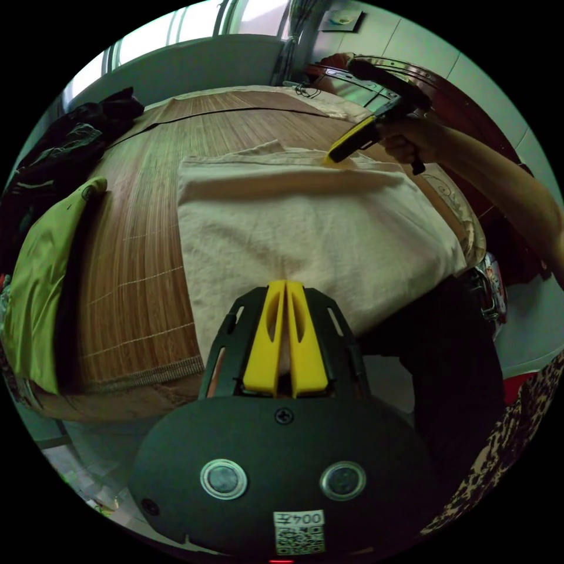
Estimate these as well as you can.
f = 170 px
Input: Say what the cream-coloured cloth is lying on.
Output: The cream-coloured cloth is lying on a brown woven mat on the bed.
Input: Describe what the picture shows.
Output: A fisheye view of a bed with a woven mat, where a black and yellow gripper is in front of a cream-coloured cloth and a person's hand holds a second gripper at the cloth's far edge.
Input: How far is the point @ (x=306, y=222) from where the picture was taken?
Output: 401 millimetres
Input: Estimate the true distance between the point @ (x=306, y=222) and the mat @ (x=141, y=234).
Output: 432 millimetres
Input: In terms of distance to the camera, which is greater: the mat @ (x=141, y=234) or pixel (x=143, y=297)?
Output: The mat @ (x=141, y=234)
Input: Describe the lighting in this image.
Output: The room is rather dim, with bright daylight coming through the windows at the upper left.
